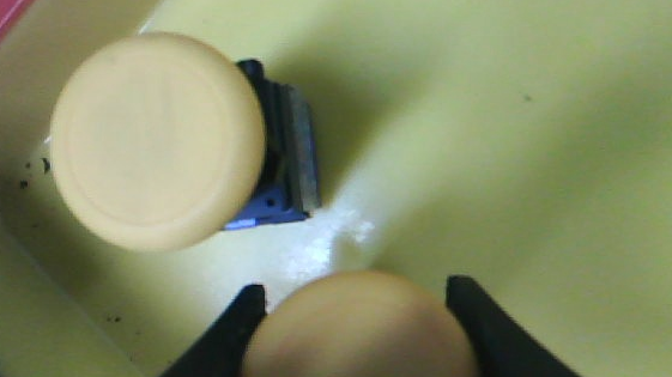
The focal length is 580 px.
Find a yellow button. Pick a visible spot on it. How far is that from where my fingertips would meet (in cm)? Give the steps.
Where the fingertips would meet: pixel (363, 326), depth ≈ 11.7 cm
Yellow button: pixel (157, 132), depth ≈ 9.9 cm
Forward = object depth − fingertip depth = 9.9 − 11.7 = -1.8 cm
Right of the fingertips ≈ -3.5 cm
Down from the fingertips ≈ -3.8 cm
Distance = √(forward² + right² + down²) = √((-1.8)² + (-3.5)² + (-3.8)²) = 5.5 cm
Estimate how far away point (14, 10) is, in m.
0.154
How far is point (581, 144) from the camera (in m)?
0.161
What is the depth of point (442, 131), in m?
0.166
